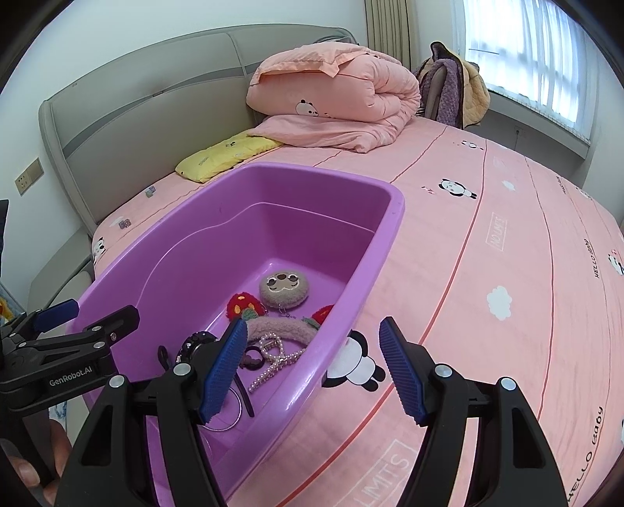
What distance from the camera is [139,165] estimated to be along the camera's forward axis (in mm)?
714

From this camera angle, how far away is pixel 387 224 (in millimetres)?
208

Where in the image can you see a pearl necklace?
(273, 361)

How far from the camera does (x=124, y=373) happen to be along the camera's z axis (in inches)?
8.51

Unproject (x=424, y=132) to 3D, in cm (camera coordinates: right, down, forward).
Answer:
(56.1, -67.8, 98.5)

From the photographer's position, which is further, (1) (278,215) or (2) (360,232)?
(1) (278,215)

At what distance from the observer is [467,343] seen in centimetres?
29.9

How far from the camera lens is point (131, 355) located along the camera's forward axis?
0.232 metres

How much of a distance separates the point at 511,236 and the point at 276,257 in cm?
56.8

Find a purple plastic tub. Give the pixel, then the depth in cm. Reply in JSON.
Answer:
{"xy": [376, 245], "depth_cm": 19.0}

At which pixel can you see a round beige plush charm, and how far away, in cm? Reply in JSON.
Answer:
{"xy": [285, 289], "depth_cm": 35.4}

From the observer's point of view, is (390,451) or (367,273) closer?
(367,273)

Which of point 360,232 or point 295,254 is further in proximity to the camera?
point 295,254

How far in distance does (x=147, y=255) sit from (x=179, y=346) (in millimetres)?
153

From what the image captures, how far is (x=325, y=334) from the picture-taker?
0.140m

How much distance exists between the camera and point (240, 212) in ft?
1.184

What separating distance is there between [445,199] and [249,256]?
520 millimetres

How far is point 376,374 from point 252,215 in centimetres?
30.7

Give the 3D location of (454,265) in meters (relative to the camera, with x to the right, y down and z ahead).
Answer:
(0.271, -0.001, 0.407)

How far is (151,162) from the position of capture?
0.746m
